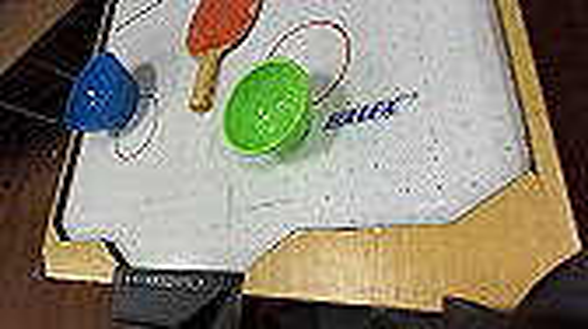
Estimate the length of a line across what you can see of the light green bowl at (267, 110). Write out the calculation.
Physical size ≈ 10.4 cm
Endpoints: (267, 61), (267, 152)
Size in the image = 152 − 61 = 91 px
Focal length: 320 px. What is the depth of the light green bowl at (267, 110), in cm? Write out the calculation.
Depth = focal length × physical size ÷ size in the image = 320 × 10.4 ÷ 91 = 36.6 cm
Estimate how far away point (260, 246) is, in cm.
34.5
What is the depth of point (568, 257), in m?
0.194
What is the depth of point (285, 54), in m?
0.418
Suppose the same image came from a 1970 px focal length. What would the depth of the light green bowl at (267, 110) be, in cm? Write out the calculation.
Depth = focal length × physical size ÷ size in the image = 1970 × 10.4 ÷ 91 = 225.1 cm
